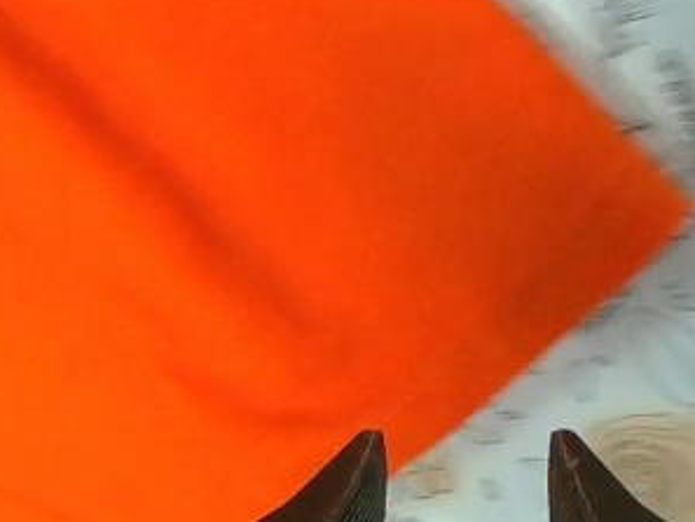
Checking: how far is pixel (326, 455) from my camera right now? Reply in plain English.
Close to 8.7 inches.
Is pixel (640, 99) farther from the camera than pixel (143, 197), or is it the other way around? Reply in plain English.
Pixel (143, 197), by depth.
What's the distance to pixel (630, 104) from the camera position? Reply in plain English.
Estimated at 6.7 inches.
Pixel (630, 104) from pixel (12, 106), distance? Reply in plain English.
About 5.1 inches.
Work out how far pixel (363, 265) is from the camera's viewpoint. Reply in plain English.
Its depth is about 7.8 inches.
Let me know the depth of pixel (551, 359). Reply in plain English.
7.6 inches from the camera.
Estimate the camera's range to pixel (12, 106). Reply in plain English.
About 8.3 inches from the camera.
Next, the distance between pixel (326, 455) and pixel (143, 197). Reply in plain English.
They're about 2.8 inches apart.
